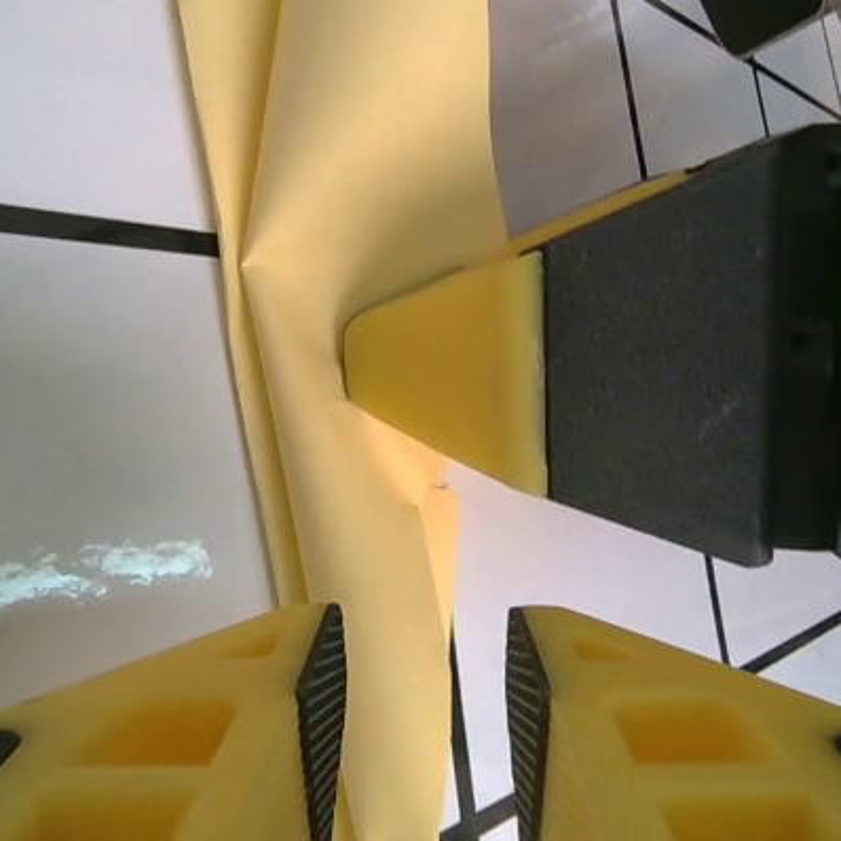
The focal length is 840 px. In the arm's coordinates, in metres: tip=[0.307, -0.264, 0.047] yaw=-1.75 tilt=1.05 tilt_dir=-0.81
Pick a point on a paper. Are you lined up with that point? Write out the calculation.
Paper: at (337, 26)
Where the gripper would land if it went straight down: (231, 635)
Offset right in the image ≈ -0.002 m
Offset up in the image ≈ 0.091 m
Image right, in the arm's axes = (cos(yaw), sin(yaw)) = (cos(-1.75), sin(-1.75)) = (-0.178, -0.984)
Image up, in the arm's axes = (-sin(yaw), cos(yaw)) = (0.984, -0.178)
Move = offset right · image right + offset up · image up = -0.002 · (-0.178, -0.984) + 0.091 · (0.984, -0.178) = (0.090, -0.014) m
New position = tip + move = (0.307, -0.264) + (0.090, -0.014) = (0.397, -0.278) m
Distance to move = √(0.090² + (-0.014)²) = 0.091 m
Lined up (within 0.02 m)? 0.091 ≥ 0.02, so no
